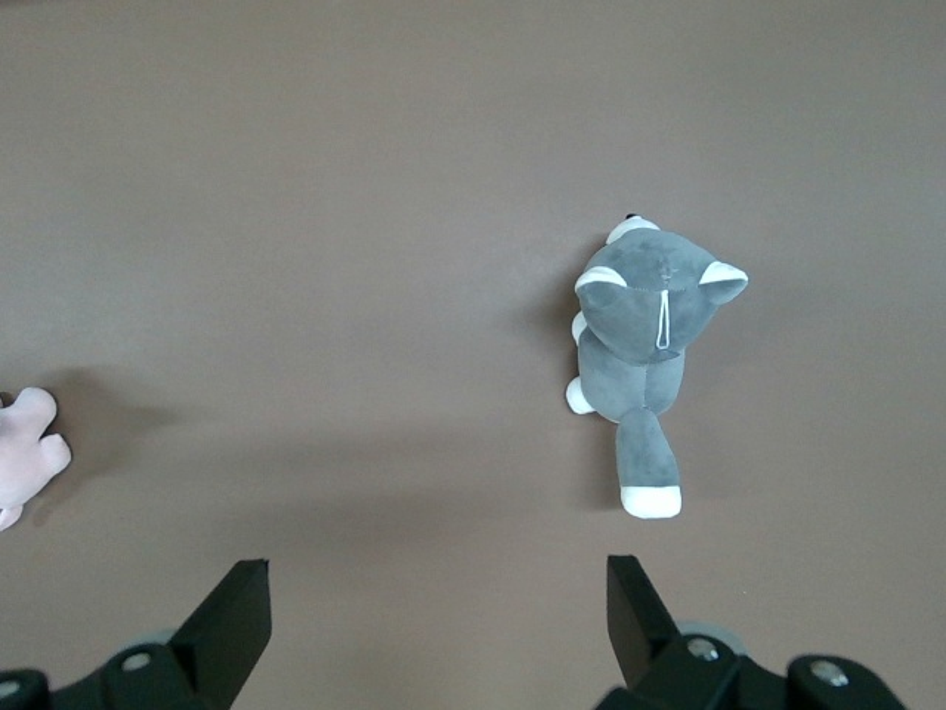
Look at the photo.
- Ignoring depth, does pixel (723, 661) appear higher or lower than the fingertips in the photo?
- lower
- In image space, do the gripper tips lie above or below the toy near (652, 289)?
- below
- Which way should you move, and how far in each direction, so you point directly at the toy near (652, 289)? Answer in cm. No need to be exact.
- right by 15 cm, up by 8 cm
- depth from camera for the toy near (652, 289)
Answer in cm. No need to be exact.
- 46 cm
